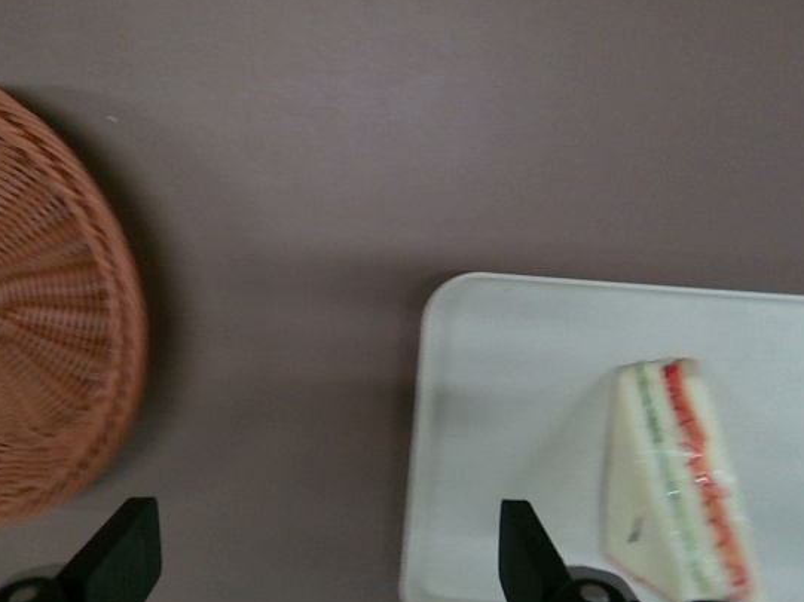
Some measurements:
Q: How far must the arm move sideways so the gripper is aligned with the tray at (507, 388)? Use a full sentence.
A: The side-to-side move that centers the gripper on the tray at (507, 388) is 10.0 centimetres to the right.
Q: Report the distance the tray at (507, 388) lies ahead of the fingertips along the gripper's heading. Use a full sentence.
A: The gripper's remaining advance to be level with the tray at (507, 388) is 21.6 centimetres.
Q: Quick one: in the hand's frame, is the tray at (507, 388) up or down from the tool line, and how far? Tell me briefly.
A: The gripper should go 2.8 centimetres down.
